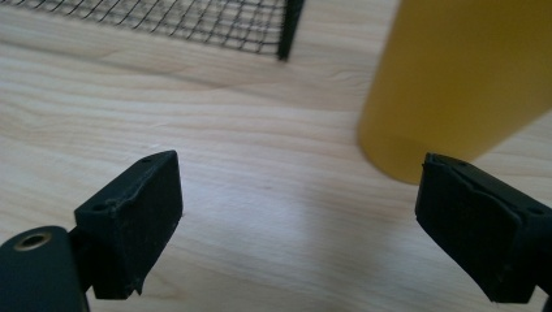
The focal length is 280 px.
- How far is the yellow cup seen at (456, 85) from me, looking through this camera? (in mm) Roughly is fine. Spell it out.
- ninety-eight millimetres
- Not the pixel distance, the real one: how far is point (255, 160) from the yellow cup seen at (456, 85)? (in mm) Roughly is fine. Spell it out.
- ninety-five millimetres
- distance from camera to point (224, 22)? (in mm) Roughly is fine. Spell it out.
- two hundred twenty millimetres
